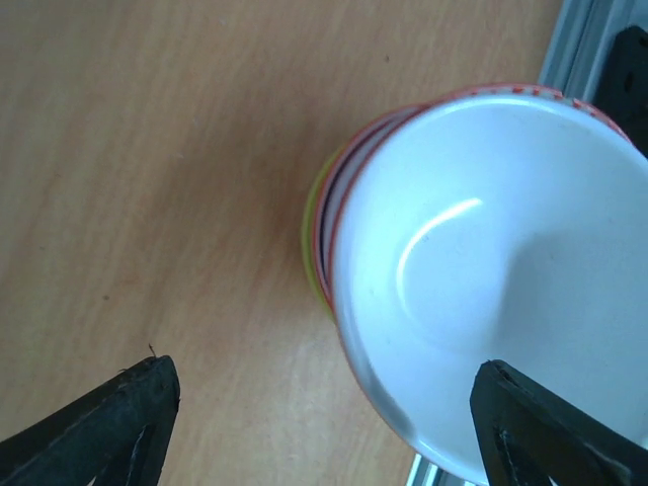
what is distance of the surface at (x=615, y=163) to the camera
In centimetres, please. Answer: 13.1 cm
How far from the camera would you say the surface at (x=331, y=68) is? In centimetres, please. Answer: 23.3 cm
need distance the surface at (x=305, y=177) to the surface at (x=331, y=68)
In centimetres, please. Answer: 6.8 cm
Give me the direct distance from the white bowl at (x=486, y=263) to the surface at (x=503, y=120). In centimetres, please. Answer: 5.4 cm
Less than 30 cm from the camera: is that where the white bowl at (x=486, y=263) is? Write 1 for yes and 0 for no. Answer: 1
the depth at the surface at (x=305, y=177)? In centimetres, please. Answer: 22.7 cm
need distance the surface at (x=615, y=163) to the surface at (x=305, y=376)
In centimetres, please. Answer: 17.6 cm
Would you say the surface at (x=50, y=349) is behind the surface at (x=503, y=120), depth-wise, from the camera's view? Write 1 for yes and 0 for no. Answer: 1
